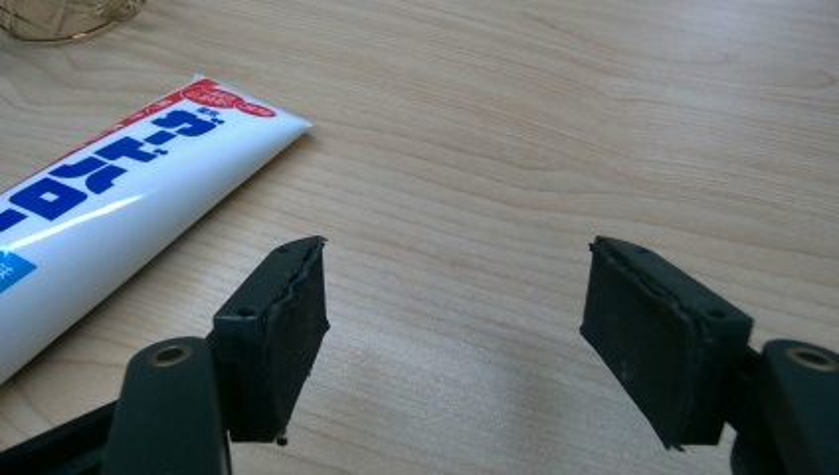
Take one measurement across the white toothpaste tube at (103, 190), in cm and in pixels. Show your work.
Actual size ≈ 4.0 cm
Edges: (71, 152), (155, 253)
Size in the image = √((155 - 71)² + (253 - 152)²) = 131 px
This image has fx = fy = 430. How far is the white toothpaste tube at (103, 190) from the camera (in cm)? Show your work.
Distance from the camera = focal length × actual size / size in the image = 430 × 4.0 / 131 = 13.1 cm
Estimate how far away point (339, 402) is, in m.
0.123
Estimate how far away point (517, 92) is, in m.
0.187
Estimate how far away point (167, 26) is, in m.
0.214
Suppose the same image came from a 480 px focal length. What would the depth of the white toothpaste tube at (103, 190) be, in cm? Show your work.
Distance from the camera = focal length × actual size / size in the image = 480 × 4.0 / 131 = 14.7 cm
